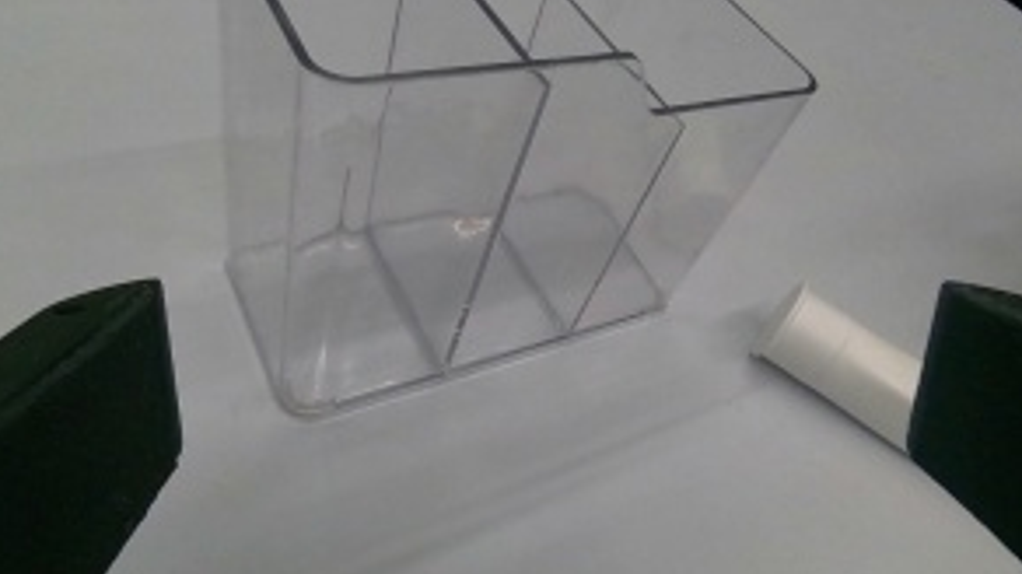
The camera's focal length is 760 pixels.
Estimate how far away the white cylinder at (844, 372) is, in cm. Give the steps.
Physical size ~ 2.3 cm
Endpoints: (827, 399), (869, 335)
Apparent size = sqrt((869 - 827)**2 + (399 - 335)**2) = 77 px
Depth = focal length * physical size / apparent size = 760 * 2.3 / 77 = 22.7 cm
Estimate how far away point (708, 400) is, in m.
0.224
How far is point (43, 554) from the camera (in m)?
0.064
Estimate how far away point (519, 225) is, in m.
0.165
